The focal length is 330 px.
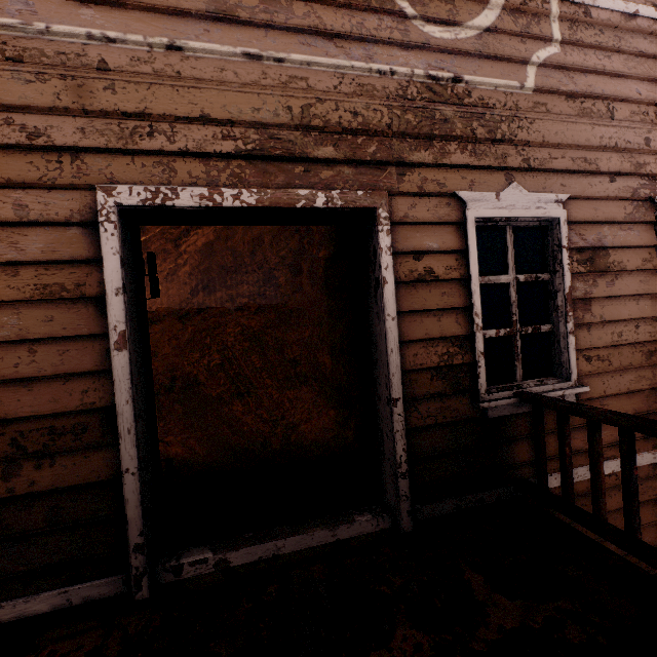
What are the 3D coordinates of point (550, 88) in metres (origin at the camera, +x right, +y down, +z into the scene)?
(1.82, -1.96, 2.69)

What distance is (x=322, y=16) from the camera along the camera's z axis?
2236mm

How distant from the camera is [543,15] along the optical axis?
106 inches

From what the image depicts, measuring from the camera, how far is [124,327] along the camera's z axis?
1.83 m

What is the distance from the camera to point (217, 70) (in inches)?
81.8

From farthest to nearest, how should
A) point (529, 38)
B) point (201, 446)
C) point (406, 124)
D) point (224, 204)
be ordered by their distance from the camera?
point (201, 446), point (529, 38), point (406, 124), point (224, 204)

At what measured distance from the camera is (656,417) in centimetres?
299

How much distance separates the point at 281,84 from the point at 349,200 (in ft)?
2.94

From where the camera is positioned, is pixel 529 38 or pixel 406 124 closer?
pixel 406 124

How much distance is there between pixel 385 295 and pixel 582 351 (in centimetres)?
191

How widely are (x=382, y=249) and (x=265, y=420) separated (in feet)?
10.4

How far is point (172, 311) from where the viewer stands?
423 centimetres

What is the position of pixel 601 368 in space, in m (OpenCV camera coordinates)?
(2.34, 0.34, 2.82)

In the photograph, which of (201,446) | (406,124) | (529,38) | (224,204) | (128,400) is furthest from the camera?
(201,446)

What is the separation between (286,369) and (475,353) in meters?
2.71

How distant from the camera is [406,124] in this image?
7.79 ft

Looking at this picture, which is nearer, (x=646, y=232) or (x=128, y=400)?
(x=128, y=400)

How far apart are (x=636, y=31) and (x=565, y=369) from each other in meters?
3.11

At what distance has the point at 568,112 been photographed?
9.05 ft

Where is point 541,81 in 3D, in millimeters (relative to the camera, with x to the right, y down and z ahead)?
(1735, -2011, 2676)

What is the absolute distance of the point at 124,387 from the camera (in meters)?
1.83

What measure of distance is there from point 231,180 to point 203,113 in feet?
1.40

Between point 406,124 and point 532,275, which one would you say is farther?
point 532,275
